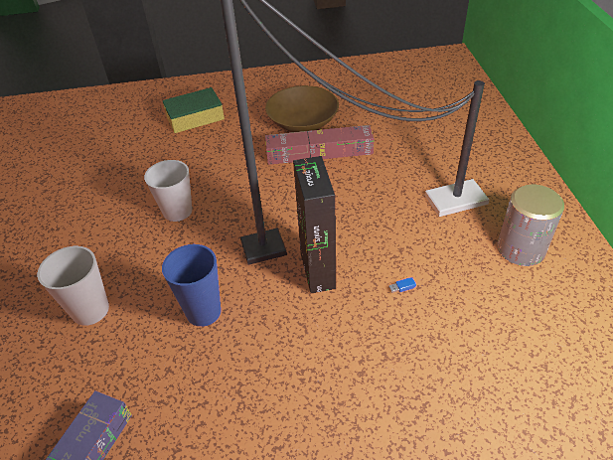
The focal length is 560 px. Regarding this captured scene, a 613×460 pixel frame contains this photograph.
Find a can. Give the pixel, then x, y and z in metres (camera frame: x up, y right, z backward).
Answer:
[530,225], at (0.007, 0.319, -0.794)

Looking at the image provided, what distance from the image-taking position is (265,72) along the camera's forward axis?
1297 millimetres

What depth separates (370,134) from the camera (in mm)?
1049

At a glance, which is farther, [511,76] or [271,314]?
[511,76]

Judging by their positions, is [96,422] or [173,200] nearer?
[96,422]

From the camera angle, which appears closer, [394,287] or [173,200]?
[394,287]

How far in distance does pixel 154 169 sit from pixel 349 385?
1.589 ft

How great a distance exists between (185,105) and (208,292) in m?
0.526

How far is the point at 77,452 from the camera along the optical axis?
2.130 ft

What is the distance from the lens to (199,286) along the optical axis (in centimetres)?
73.3

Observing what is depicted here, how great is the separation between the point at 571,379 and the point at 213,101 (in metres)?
0.822

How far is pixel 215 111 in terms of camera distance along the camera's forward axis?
114.7 centimetres

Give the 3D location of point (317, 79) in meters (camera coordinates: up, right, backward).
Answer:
(0.193, 0.014, -0.717)

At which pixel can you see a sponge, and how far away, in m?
[193,109], 1.129 m

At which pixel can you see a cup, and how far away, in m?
(80, 295), 0.764 m

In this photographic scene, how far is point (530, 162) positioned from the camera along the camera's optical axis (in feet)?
3.379

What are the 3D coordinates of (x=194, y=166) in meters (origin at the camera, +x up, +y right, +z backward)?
(0.121, -0.215, -1.067)

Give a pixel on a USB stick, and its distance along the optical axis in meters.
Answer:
[402,285], 0.832 meters

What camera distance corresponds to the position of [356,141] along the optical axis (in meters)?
1.041

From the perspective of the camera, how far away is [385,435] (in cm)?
68.4

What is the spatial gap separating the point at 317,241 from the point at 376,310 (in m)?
0.144
